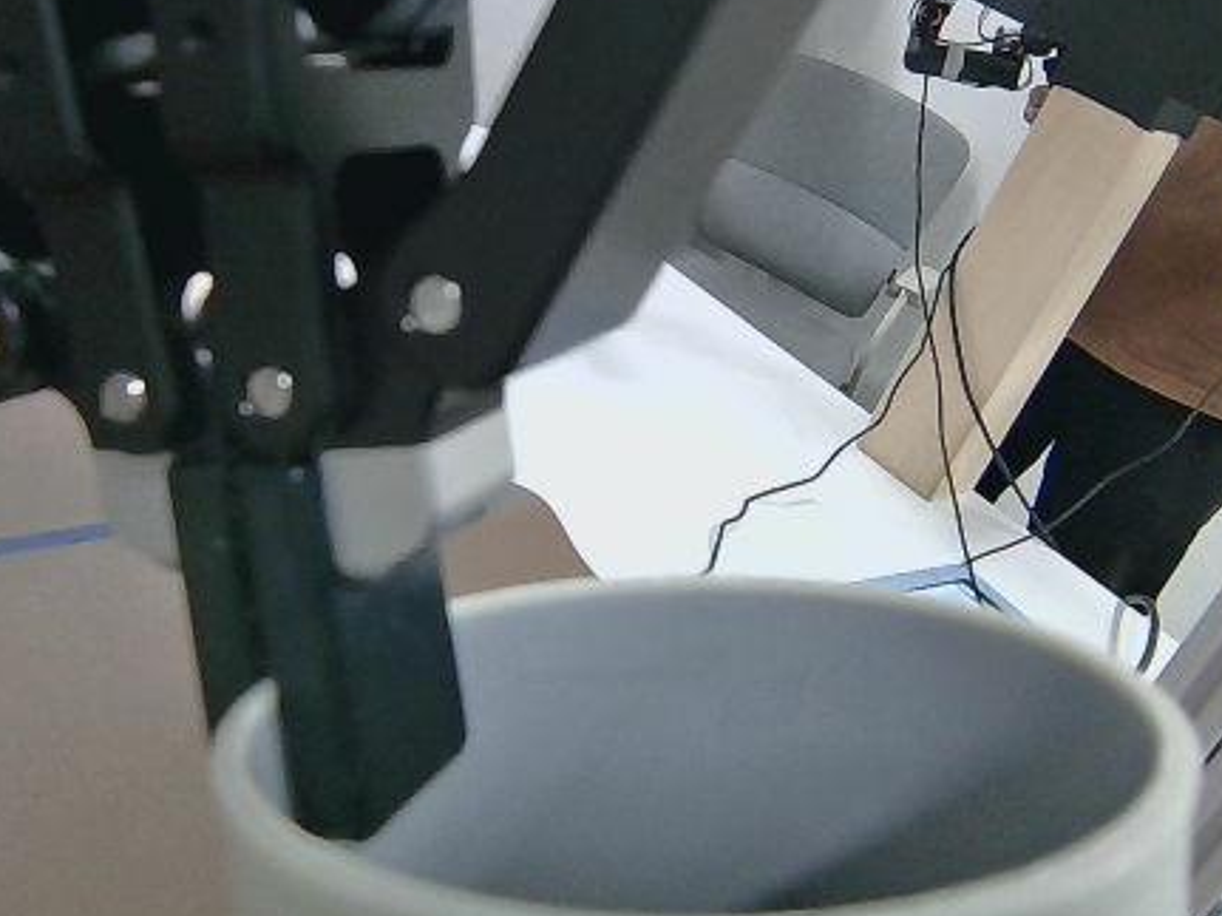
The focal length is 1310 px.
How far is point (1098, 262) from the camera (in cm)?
120.2
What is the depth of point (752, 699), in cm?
16.8
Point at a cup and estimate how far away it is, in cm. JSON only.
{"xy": [721, 786], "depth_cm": 17.0}
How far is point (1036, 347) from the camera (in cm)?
122.6
